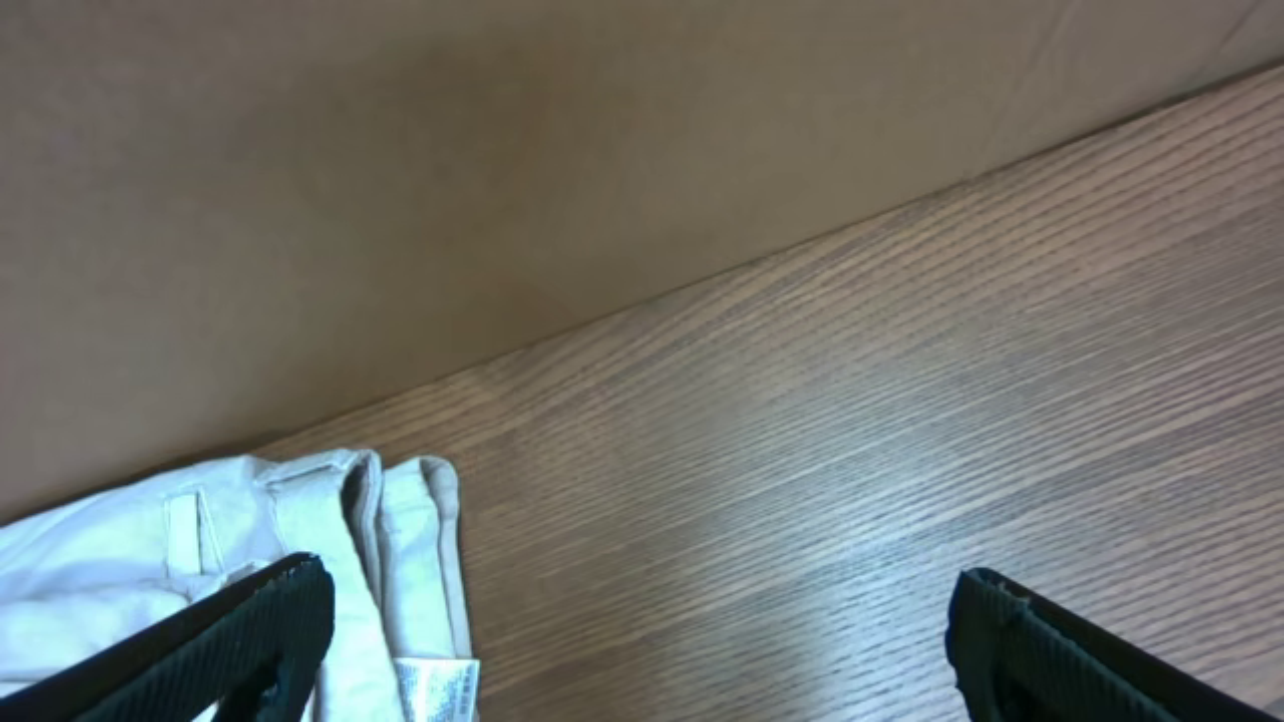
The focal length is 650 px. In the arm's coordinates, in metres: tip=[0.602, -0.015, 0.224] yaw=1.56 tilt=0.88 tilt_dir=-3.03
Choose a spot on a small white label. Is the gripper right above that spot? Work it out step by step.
Small white label: at (438, 680)
Spot straight below the gripper: (713, 632)
Error right in the image: about -0.125 m
Error up in the image: about -0.021 m
Image right, in the arm's axes = (cos(yaw), sin(yaw)) = (cos(1.56), sin(1.56)) = (0.011, 1.000)
Image up, in the arm's axes = (-sin(yaw), cos(yaw)) = (-1.000, 0.011)
Move = error right * image right + error up * image up = -0.125 * (0.011, 1.000) + (-0.021) * (-1.000, 0.011) = (0.020, -0.125) m
New position = tip + move = (0.602, -0.015) + (0.020, -0.125) = (0.622, -0.140) m
Distance to move = sqrt(0.020^2 + (-0.125)^2) = 0.127 m
Lined up (within 0.02 m)? 0.127 >= 0.02, so no
